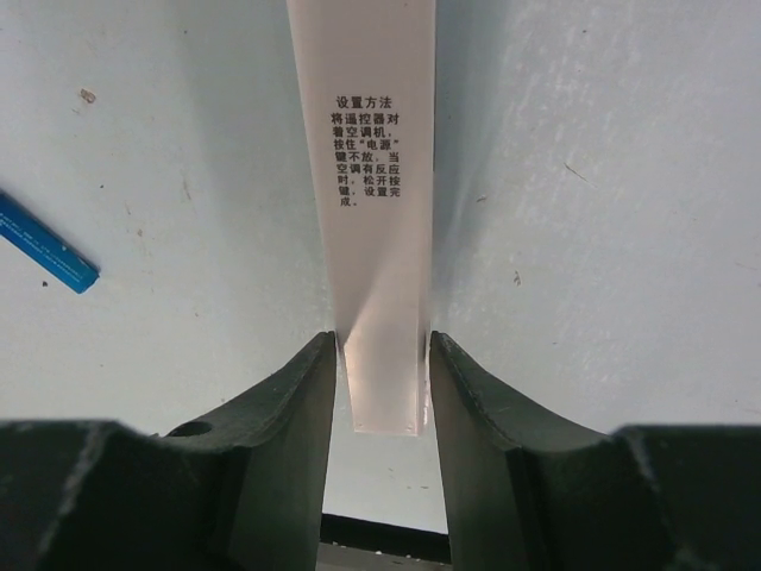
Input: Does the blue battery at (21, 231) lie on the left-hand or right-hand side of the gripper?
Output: left
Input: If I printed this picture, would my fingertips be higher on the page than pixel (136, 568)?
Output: yes
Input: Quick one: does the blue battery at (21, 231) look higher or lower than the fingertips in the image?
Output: higher
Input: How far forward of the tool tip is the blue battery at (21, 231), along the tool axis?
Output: 3.6 centimeters
